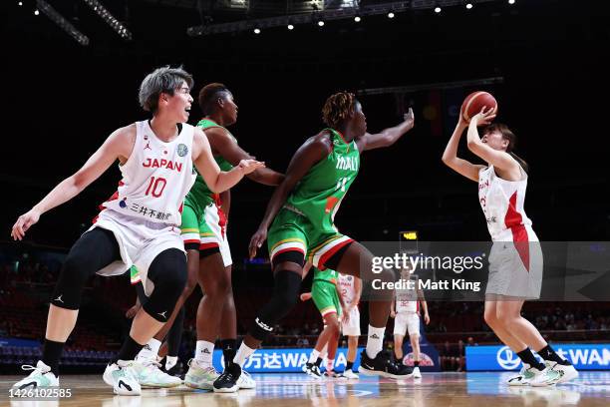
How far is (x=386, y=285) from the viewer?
5.04m

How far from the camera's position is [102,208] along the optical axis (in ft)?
13.2

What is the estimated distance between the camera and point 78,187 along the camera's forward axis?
3.77 meters

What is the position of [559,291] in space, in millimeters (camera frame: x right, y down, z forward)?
(8724, 3022, 22906)

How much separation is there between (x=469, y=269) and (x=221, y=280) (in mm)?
20734

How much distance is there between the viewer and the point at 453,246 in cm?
2738

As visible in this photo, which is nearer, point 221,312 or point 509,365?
point 221,312

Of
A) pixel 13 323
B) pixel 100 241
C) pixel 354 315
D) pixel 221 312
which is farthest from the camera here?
pixel 13 323

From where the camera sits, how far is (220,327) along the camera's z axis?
5043mm

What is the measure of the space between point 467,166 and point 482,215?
19.9m

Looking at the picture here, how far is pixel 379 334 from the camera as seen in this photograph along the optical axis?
5277 mm

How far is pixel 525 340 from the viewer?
17.0ft

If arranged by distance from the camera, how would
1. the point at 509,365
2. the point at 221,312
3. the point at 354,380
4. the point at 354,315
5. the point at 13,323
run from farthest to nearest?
the point at 13,323
the point at 509,365
the point at 354,315
the point at 354,380
the point at 221,312

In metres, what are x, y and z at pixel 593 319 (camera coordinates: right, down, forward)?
(8.48, 3.41, 19.64)

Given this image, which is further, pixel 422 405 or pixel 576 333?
pixel 576 333

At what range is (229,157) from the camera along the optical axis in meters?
4.84

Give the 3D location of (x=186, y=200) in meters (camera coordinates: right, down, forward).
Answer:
(-0.88, -0.03, 4.98)

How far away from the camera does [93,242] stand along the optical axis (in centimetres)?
364

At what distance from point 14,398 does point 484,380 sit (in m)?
5.39

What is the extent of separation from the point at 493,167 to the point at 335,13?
11741 millimetres

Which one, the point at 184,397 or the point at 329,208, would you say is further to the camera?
the point at 329,208

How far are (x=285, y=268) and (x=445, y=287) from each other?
19150 millimetres

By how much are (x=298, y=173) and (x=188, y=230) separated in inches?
35.3
